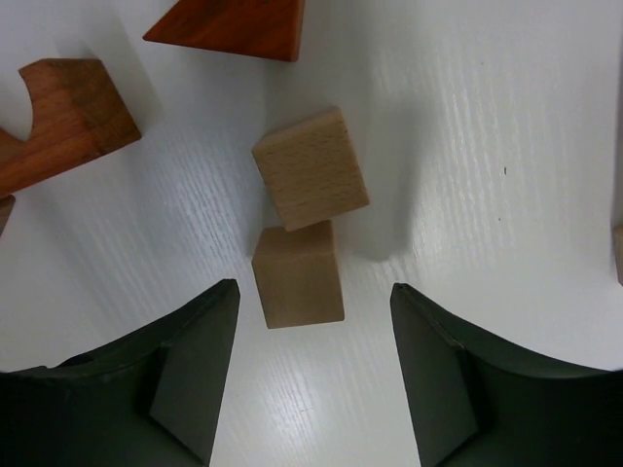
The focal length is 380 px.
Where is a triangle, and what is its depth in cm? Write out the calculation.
Location: (256, 28)
Edge pixels: (149, 30), (300, 30)
Apparent size = 300 - 149 = 151 px
Real size ≈ 4.1 cm
Depth = focal length * real size / apparent size = 380 * 4.1 / 151 = 10.3 cm
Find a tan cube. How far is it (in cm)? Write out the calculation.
Location: (306, 161)
Edge pixels: (267, 186), (355, 155)
Apparent size = sqrt((355 - 267)^2 + (186 - 155)^2) = 93 px
Real size ≈ 2.9 cm
Depth = focal length * real size / apparent size = 380 * 2.9 / 93 = 11.8 cm
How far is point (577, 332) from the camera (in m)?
0.180
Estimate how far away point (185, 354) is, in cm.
9.3
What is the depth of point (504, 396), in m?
0.061
